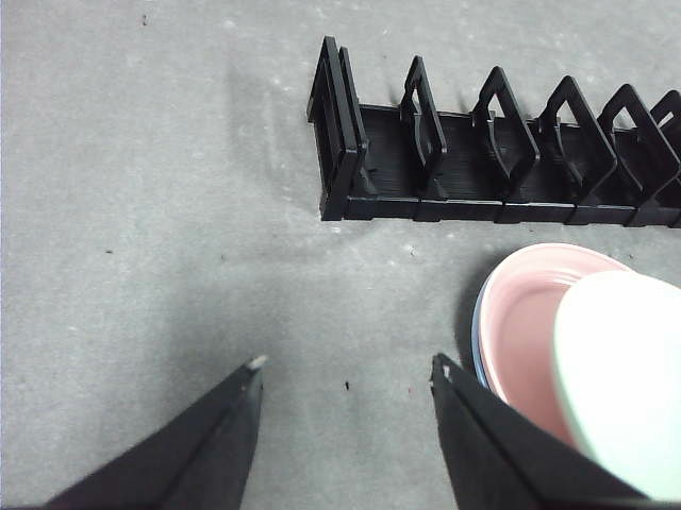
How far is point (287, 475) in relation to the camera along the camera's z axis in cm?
28.0

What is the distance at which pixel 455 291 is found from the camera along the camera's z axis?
0.38m

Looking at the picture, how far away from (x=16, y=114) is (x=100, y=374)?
216 mm

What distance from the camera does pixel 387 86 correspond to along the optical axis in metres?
0.48

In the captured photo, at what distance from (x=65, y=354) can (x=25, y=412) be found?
1.42 inches

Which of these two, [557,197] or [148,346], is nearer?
[148,346]

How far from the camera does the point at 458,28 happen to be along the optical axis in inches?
22.50

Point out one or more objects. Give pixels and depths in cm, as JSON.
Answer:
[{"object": "pink plate", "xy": [521, 320], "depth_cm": 37.6}, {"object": "black dish rack", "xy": [500, 159], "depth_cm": 43.4}, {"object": "green plate", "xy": [623, 372], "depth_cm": 30.8}]

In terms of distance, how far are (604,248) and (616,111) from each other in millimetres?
137

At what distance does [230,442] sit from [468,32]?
1.920 feet

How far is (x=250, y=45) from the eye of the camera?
464 millimetres

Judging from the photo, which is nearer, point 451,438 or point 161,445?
point 161,445

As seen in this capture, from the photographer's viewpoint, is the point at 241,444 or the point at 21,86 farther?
the point at 21,86

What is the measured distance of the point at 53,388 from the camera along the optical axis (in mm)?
273

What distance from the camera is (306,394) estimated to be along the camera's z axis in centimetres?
30.6

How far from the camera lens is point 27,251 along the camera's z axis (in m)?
0.31

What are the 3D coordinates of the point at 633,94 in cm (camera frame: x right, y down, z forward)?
(26.2, -14.9, 44.7)

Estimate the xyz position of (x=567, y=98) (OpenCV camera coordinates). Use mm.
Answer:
(198, -142, 438)
